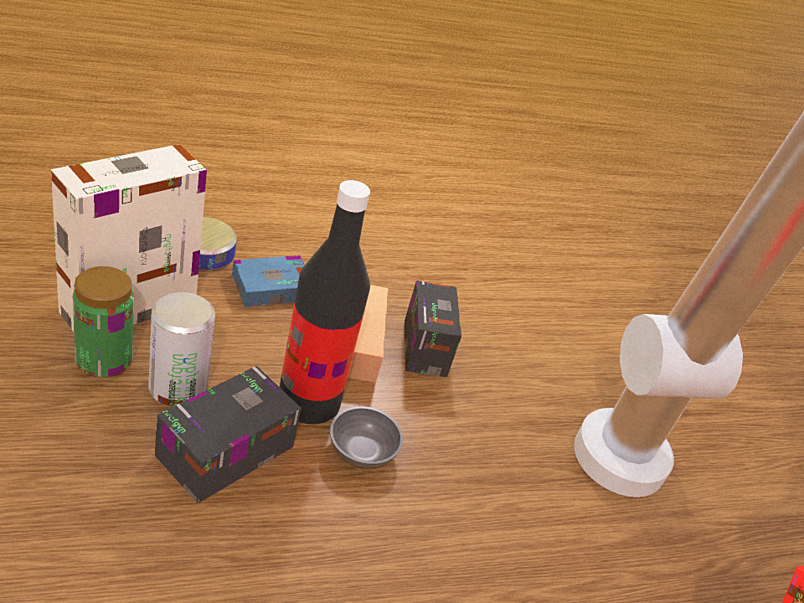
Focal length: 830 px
Q1. What's the additional depth of the box at pixel (431, 329) compared with the can at pixel (180, 347) in cm?
A1. Depth difference is 15.0 centimeters.

Q2. Of the two, the bottle at pixel (328, 313) and the spot at (78, 142), which is closest to the camera?
A2. The bottle at pixel (328, 313), it seems.

Q3. Tell me which of the spot at (458, 62) and the jar at pixel (103, 321) sits nearer to the lens.
A3. The jar at pixel (103, 321) is the nearer one.

